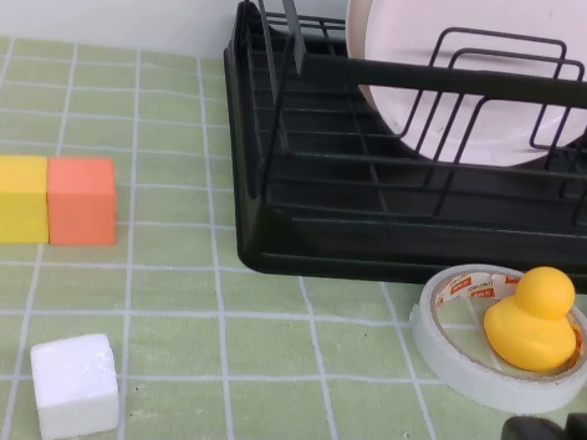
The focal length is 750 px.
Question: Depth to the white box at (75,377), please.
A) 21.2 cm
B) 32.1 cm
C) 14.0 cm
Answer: B)

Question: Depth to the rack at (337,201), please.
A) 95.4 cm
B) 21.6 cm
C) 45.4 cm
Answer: C)

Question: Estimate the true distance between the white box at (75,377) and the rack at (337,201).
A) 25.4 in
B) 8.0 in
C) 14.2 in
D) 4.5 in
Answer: B)

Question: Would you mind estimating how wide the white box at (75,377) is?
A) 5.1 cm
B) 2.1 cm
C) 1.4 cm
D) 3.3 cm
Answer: D)

